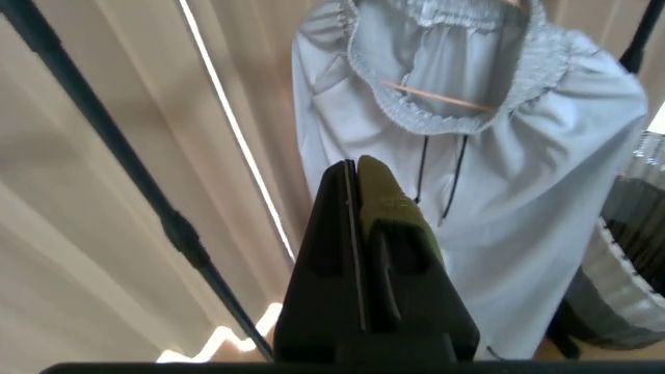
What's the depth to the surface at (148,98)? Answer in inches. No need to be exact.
20 inches.
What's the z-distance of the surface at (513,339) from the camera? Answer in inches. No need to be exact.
21 inches.
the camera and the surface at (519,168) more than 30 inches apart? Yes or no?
No.
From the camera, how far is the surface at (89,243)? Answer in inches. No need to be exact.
25 inches.
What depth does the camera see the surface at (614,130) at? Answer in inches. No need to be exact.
12 inches.
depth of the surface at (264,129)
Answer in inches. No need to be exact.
25 inches.
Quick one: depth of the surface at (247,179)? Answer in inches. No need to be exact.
27 inches.
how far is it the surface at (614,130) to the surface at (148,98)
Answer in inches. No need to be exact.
23 inches.
